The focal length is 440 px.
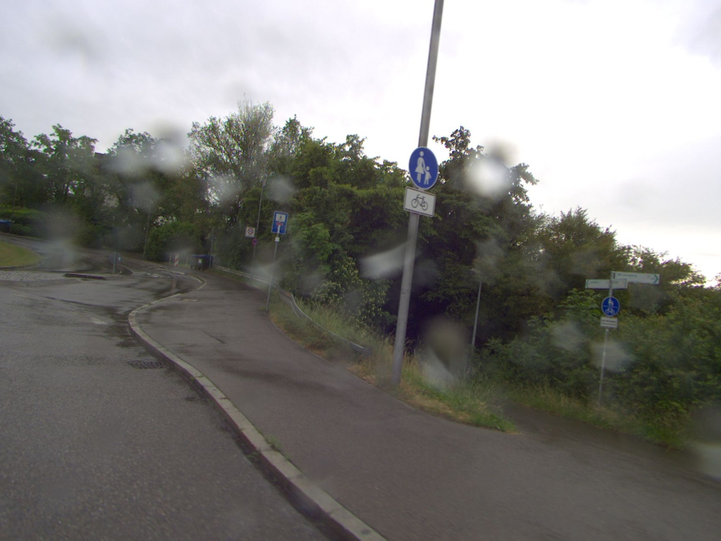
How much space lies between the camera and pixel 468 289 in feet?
64.4

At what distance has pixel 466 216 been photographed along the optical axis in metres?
21.0

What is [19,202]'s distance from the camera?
2690 inches

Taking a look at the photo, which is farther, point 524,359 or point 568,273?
point 568,273

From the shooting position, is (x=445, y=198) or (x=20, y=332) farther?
(x=445, y=198)

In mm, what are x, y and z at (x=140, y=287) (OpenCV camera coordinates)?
(-9529, 709, 19474)

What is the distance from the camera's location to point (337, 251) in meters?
13.8

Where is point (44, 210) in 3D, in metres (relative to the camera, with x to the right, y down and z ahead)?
(-50.30, -9.19, 72.22)

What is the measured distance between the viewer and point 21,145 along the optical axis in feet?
214

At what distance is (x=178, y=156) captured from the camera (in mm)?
37688

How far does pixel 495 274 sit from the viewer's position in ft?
49.7

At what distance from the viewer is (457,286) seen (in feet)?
58.0

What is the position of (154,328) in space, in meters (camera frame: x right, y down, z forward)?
(-4.13, 1.13, 9.00)

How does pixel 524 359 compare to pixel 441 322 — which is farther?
pixel 441 322

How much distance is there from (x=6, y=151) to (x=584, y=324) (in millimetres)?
78476

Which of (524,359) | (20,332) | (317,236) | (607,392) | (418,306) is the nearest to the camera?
(20,332)

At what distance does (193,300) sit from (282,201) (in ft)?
19.6

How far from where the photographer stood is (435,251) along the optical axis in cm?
1970

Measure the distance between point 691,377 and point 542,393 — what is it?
395 cm

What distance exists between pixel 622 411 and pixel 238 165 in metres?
32.1

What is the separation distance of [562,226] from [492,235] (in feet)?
8.47

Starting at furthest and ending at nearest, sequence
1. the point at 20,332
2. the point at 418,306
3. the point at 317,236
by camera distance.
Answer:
the point at 418,306 → the point at 317,236 → the point at 20,332

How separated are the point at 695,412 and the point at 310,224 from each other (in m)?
10.9
